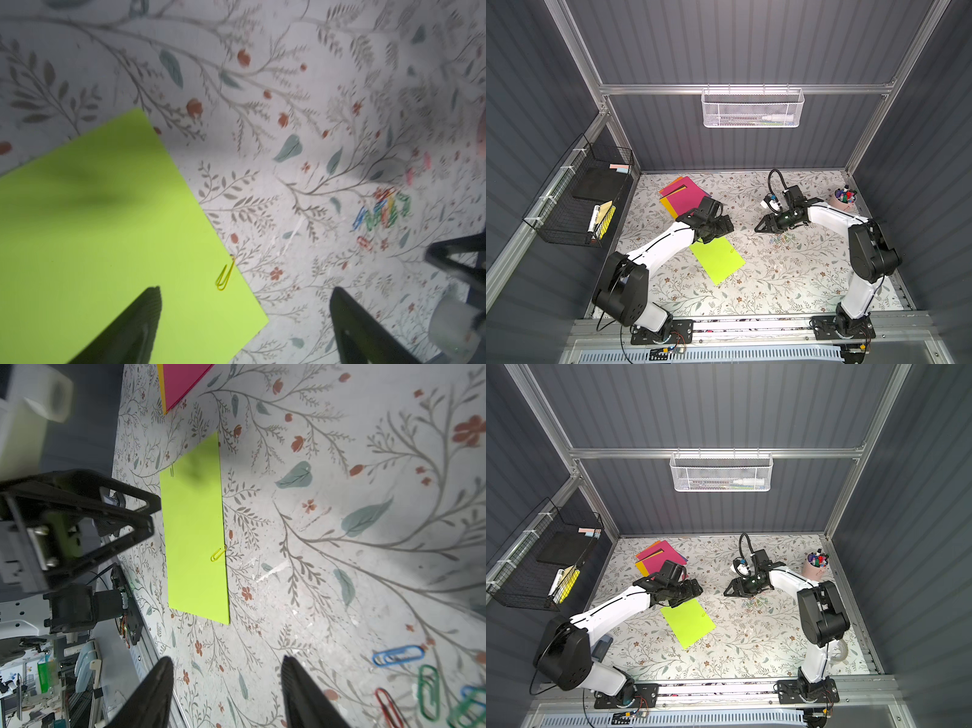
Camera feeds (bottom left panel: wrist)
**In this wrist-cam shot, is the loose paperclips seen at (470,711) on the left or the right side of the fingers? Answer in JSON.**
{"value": "right"}

